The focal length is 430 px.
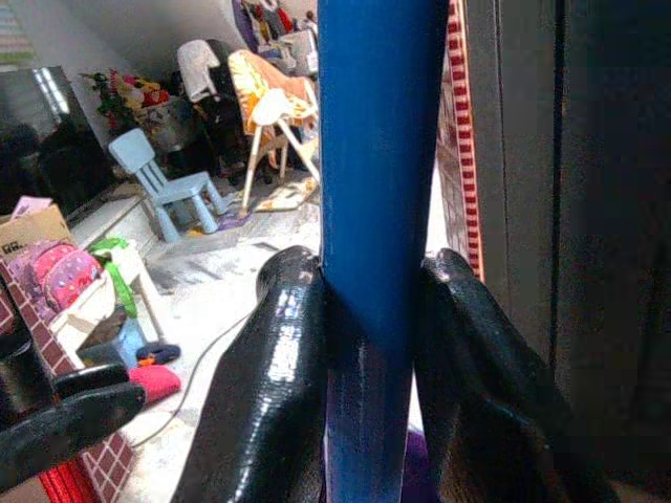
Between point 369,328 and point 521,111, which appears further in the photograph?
point 521,111

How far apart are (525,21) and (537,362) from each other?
0.58 metres

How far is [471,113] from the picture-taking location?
58.9 centimetres

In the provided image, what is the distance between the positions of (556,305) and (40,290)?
3.723 ft

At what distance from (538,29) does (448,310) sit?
0.58 metres

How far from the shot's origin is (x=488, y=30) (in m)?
0.54

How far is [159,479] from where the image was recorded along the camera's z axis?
1066 millimetres

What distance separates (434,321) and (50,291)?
1.22m

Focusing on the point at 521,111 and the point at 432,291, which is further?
the point at 521,111

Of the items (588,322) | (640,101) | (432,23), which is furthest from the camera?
(588,322)

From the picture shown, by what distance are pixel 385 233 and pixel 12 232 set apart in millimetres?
1418

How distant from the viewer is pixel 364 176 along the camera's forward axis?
0.230ft

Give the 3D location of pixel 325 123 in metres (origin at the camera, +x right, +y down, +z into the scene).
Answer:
(-0.002, -0.020, 0.070)

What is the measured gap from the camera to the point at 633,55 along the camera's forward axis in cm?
48.6

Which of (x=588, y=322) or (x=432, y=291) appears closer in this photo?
(x=432, y=291)

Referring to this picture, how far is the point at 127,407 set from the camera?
24.3 cm

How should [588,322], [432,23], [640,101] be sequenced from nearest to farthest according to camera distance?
[432,23], [640,101], [588,322]

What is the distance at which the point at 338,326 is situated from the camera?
0.271 ft

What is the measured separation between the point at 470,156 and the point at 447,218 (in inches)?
8.29

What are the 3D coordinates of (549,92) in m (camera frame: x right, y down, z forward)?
(0.283, -0.204, 0.564)

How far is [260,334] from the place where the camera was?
6.5 centimetres

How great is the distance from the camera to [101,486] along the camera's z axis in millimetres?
998

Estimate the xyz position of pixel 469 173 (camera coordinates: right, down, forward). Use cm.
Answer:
(19.7, -10.9, 63.4)
